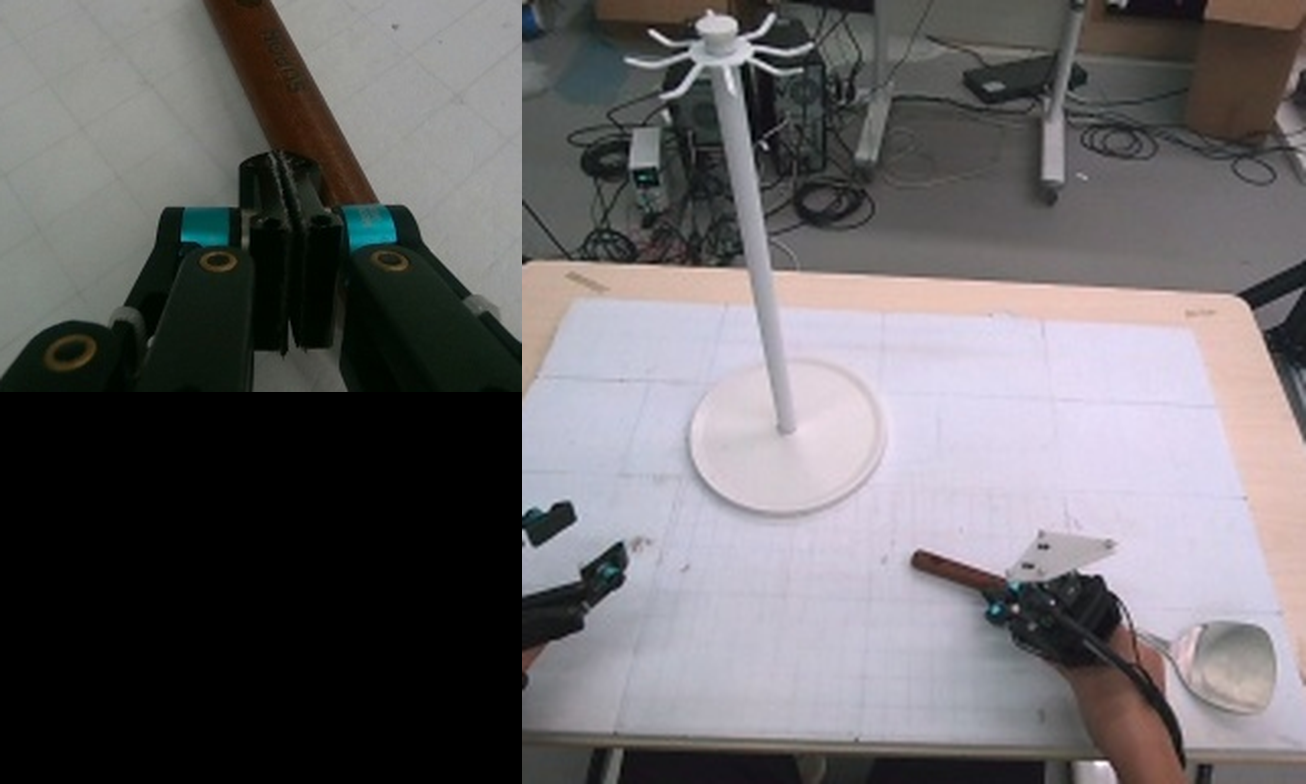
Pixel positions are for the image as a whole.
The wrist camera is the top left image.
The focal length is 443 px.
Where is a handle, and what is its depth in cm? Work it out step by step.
Pixel: (277, 53)
Endpoints: (249, 101), (307, 69)
Size in the image = √((307 - 249)² + (101 - 69)²) = 66 px
Actual size ≈ 1.8 cm
Depth = focal length · actual size / size in the image = 443 · 1.8 / 66 = 12.1 cm
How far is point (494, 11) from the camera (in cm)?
14.8
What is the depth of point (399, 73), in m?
0.14
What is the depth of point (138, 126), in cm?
12.6
